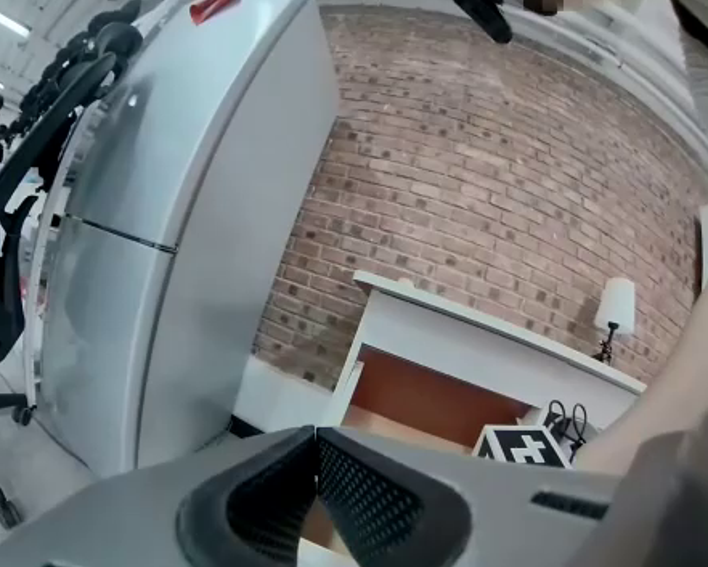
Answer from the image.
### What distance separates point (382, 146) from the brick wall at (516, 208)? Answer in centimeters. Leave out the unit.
57.7

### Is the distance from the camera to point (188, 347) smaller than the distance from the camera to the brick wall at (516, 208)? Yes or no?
Yes.

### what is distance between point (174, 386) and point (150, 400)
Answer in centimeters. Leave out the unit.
7.8

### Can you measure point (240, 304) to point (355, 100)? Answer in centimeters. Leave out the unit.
103.1

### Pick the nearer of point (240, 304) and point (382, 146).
point (240, 304)

